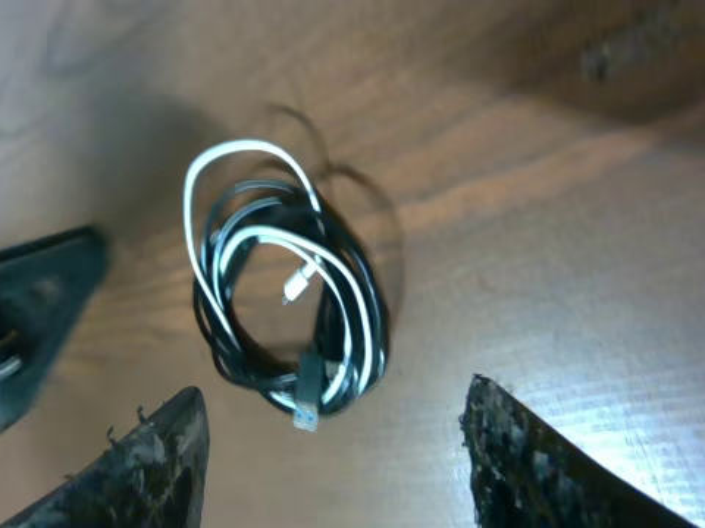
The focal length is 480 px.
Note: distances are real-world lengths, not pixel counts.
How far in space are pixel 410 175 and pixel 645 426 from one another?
0.143 meters

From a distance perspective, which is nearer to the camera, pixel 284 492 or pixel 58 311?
pixel 58 311

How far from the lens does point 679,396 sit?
0.615 ft

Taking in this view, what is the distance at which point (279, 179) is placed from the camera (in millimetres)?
270

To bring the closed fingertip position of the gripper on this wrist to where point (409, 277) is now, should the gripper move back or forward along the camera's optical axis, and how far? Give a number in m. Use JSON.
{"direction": "forward", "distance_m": 0.142}

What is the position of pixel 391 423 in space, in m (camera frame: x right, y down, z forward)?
(0.020, 0.083, 0.249)

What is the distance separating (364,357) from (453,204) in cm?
8.7

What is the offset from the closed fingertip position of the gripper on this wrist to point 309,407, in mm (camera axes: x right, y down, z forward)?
(-17, 40, 153)

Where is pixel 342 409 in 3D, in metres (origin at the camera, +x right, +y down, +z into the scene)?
(-0.005, 0.078, 0.256)

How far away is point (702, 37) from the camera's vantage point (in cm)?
17.4

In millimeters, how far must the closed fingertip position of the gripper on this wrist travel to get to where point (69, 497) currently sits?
48

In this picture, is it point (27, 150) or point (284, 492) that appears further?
point (27, 150)

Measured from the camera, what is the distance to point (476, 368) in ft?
0.737

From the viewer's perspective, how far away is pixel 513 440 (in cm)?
8.0

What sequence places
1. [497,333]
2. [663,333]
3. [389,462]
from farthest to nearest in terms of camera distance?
1. [389,462]
2. [497,333]
3. [663,333]

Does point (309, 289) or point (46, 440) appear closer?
point (309, 289)

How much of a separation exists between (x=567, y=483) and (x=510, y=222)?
0.160m

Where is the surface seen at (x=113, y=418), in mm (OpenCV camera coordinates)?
(-193, 125, 372)

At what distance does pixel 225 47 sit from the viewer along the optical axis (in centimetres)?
28.2

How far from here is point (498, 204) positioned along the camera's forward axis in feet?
0.699

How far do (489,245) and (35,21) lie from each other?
16.23 inches

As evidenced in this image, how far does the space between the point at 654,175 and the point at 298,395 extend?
0.613 feet

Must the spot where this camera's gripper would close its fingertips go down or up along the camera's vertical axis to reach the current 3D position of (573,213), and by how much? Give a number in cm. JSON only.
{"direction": "up", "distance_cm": 5.5}

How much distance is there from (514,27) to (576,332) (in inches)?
5.14

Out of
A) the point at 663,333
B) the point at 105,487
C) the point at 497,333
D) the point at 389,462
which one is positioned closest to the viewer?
the point at 105,487

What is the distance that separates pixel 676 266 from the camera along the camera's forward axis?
0.184 meters

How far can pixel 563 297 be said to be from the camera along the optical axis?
20.4 centimetres
